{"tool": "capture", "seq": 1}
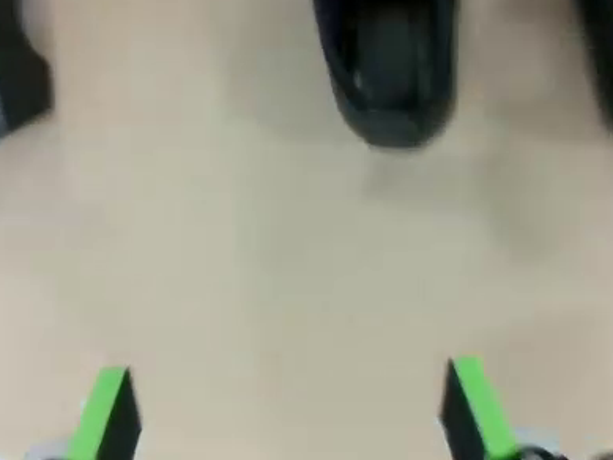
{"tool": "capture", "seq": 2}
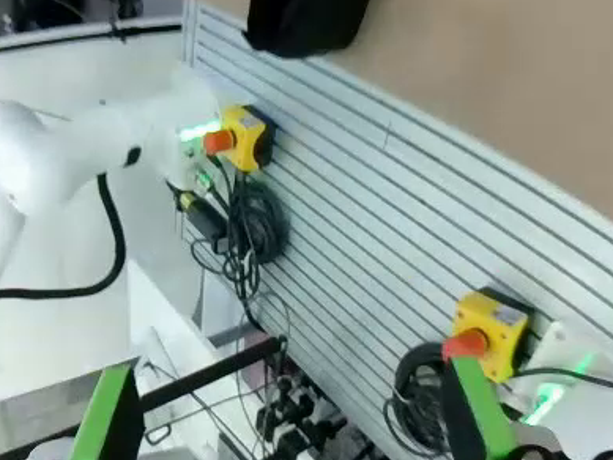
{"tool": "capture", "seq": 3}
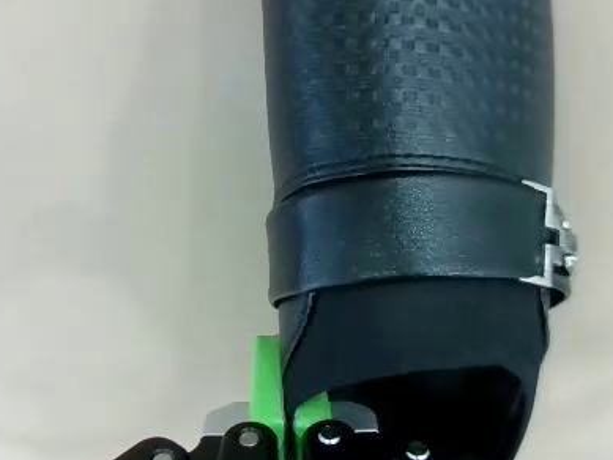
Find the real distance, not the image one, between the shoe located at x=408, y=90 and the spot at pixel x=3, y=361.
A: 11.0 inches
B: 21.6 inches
A
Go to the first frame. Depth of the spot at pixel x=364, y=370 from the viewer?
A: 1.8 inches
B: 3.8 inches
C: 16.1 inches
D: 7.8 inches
C
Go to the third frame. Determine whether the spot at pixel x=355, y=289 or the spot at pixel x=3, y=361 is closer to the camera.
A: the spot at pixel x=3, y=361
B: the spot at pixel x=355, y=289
B
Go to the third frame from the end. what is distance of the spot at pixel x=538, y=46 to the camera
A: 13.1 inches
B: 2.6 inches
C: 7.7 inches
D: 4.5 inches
A
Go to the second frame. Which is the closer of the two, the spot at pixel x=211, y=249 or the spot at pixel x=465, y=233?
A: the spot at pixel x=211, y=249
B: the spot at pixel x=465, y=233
B
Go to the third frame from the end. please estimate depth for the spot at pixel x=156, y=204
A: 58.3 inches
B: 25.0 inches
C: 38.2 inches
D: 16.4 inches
D
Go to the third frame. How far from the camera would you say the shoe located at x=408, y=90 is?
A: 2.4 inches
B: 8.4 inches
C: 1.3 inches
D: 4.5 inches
D
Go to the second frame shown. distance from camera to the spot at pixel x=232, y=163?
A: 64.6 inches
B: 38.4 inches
B
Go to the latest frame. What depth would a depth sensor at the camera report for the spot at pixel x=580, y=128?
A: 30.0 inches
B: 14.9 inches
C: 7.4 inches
C
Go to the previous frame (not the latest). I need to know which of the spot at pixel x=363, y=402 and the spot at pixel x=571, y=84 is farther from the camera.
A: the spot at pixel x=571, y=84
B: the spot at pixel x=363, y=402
B
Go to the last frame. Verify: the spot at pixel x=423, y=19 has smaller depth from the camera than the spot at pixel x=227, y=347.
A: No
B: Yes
B
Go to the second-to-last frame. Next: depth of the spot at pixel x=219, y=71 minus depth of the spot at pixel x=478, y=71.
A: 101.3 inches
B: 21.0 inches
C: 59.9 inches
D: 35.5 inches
B
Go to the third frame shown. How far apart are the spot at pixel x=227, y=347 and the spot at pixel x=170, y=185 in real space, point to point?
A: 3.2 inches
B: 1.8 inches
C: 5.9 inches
A
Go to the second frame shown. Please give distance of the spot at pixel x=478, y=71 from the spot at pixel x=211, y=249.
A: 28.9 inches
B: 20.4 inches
A
